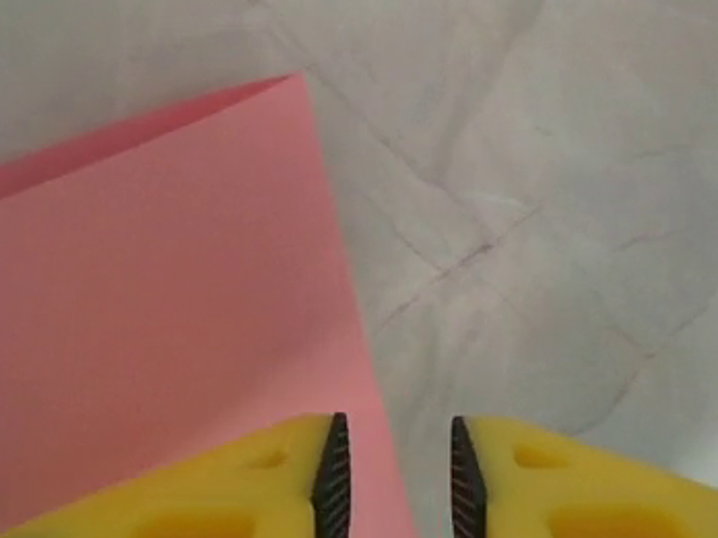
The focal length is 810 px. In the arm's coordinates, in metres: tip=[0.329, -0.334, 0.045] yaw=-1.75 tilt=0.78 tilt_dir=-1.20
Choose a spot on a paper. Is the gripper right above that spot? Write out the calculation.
Paper: pixel (54, 324)
Spot straight below the gripper: (273, 391)
Offset right in the picture ~ -0.029 m
Offset up in the picture ~ 0.015 m
Picture right, in the arm's axes = (cos(yaw), sin(yaw)) = (cos(-1.75), sin(-1.75)) = (-0.178, -0.984)
Picture up, in the arm's axes = (-sin(yaw), cos(yaw)) = (0.984, -0.178)
Move = offset right * picture right + offset up * picture up = -0.029 * (-0.178, -0.984) + 0.015 * (0.984, -0.178) = (0.020, 0.026) m
New position = tip + move = (0.329, -0.334) + (0.020, 0.026) = (0.349, -0.308) m
Length of the move = sqrt(0.020**2 + 0.026**2) = 0.033 m
Lined up (within 0.02 m)? 0.033 >= 0.02, so no
